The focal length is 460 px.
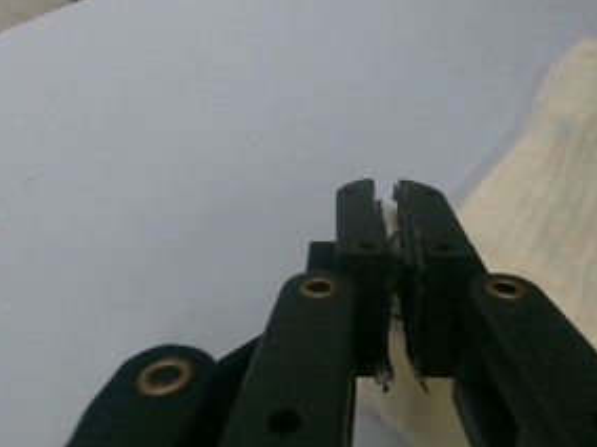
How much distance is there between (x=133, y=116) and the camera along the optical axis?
9.52 inches

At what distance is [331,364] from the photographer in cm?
6.0

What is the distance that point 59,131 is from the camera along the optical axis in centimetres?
23.9

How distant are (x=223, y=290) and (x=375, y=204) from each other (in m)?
0.091

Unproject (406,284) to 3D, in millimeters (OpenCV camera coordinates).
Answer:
(23, 13, 93)

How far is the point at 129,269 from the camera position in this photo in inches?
7.30

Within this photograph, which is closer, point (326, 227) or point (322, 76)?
point (326, 227)

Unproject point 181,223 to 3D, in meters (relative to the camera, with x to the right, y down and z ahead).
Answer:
(-0.048, 0.000, 0.197)

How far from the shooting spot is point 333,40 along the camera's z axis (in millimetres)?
270

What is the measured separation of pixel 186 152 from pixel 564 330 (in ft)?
0.629

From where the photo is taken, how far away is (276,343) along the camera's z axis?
0.211 feet

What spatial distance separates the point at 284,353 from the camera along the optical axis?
0.205 feet

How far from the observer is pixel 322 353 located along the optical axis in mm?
62

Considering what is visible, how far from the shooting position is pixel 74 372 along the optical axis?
16.2 cm

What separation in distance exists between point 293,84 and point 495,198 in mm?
123

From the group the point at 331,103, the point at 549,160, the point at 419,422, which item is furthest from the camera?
the point at 331,103

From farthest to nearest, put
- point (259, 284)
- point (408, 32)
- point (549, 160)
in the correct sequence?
point (408, 32) > point (549, 160) > point (259, 284)

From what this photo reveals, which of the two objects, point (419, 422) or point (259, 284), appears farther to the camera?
point (259, 284)

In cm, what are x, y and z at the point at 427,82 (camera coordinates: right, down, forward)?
(7.0, -7.6, 24.1)

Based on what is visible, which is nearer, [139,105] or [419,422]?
[419,422]

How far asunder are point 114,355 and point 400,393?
0.098 meters

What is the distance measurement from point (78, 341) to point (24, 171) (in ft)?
0.320

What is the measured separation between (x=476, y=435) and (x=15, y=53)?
31.2cm
